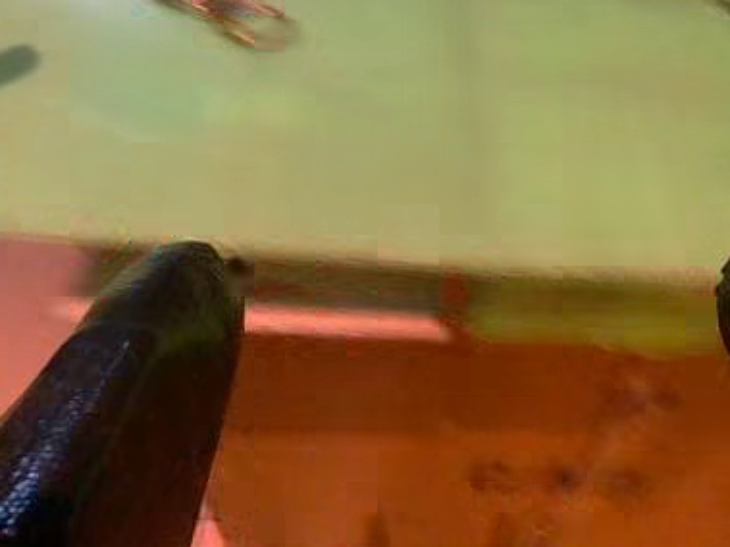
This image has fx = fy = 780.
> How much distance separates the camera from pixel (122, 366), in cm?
7.2
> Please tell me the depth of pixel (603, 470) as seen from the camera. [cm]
47.0
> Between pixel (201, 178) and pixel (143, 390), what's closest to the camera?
pixel (143, 390)
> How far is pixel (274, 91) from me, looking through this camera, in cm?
25.5
